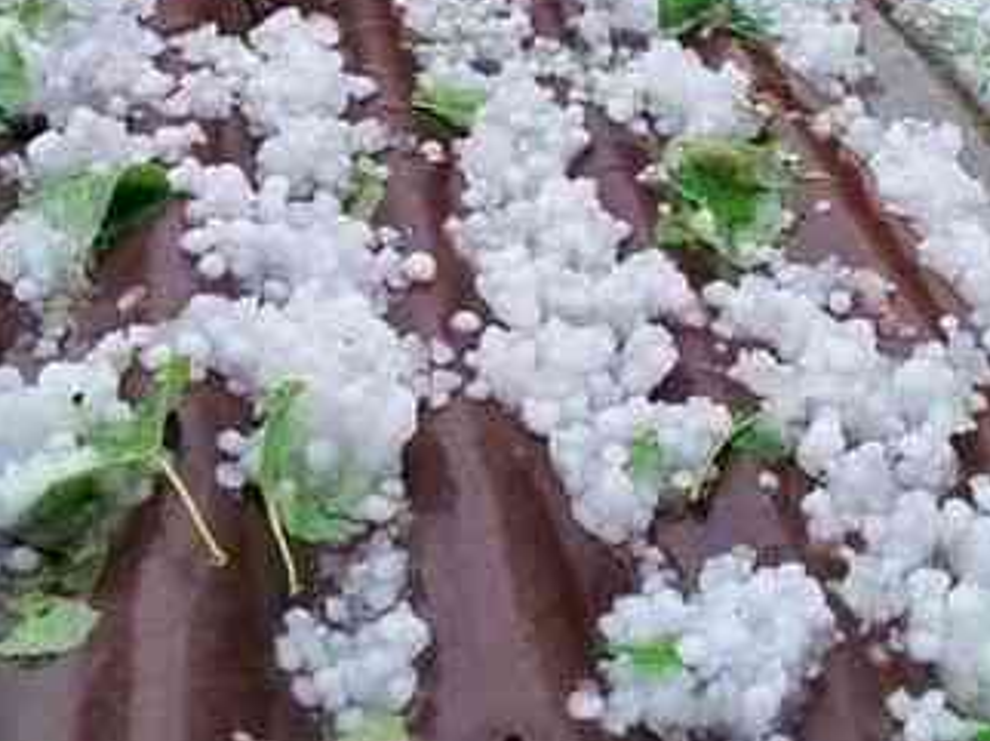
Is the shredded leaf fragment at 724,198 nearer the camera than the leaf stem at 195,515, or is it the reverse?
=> The leaf stem
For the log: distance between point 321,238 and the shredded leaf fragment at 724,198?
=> Approximately 5.8 inches
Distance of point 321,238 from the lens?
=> Approximately 34.1 inches
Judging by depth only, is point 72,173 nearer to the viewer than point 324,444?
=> No
